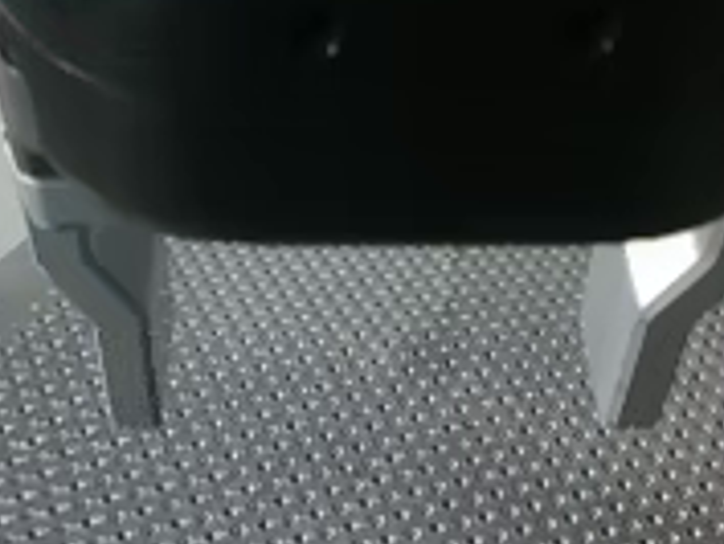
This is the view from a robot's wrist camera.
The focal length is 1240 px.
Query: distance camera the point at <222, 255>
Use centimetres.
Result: 84 centimetres
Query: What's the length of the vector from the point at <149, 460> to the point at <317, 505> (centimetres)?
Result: 9 centimetres
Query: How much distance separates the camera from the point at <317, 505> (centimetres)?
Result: 64 centimetres
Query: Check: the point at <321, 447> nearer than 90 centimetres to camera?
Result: yes
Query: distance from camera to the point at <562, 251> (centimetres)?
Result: 88 centimetres
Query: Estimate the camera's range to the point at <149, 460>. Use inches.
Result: 26 inches
